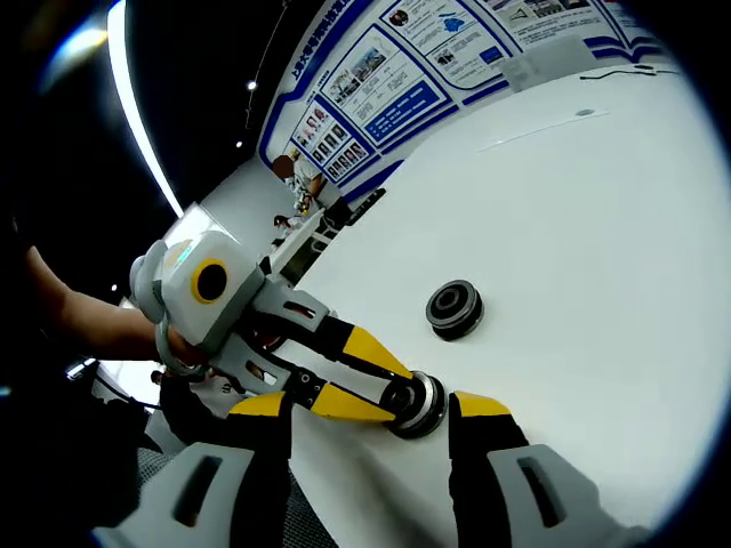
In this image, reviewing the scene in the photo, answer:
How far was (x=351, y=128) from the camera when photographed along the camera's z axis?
257.4cm

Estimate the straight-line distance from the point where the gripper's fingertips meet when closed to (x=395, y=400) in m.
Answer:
0.020

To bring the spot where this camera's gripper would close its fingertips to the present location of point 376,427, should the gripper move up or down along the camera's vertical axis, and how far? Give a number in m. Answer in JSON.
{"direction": "down", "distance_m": 0.045}

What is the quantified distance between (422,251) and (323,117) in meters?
3.212

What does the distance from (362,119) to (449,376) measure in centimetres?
296.3

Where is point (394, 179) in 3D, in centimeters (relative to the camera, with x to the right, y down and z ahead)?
(7.8, -32.5, 72.2)

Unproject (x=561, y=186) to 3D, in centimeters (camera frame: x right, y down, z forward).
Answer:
(19.4, -9.6, 17.4)

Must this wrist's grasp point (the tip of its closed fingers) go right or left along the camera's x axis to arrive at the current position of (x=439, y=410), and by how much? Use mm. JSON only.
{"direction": "right", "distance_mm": 37}

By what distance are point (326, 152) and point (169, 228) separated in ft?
11.069

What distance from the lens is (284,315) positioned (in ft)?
0.528

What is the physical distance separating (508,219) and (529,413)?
18.4cm

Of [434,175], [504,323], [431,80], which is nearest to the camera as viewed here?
[504,323]

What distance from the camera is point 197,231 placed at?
3711 millimetres

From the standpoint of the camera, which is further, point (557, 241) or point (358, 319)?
point (358, 319)

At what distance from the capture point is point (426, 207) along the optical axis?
0.379 m

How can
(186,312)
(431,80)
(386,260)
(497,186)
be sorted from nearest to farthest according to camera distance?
(186,312), (497,186), (386,260), (431,80)

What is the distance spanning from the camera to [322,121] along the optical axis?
2682mm

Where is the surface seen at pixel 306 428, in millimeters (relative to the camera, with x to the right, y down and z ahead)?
(-63, 145, 200)

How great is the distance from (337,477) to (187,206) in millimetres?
5292

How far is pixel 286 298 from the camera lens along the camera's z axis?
169 millimetres

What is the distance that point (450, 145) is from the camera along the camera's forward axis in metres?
0.582

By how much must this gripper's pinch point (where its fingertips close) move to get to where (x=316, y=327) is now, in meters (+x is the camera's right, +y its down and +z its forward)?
(-0.039, -0.032, 0.030)

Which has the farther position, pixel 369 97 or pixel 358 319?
pixel 369 97

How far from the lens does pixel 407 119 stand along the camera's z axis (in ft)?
6.857

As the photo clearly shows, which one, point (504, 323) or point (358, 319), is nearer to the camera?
point (504, 323)

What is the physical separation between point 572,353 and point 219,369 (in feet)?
0.719

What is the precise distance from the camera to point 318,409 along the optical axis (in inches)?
4.84
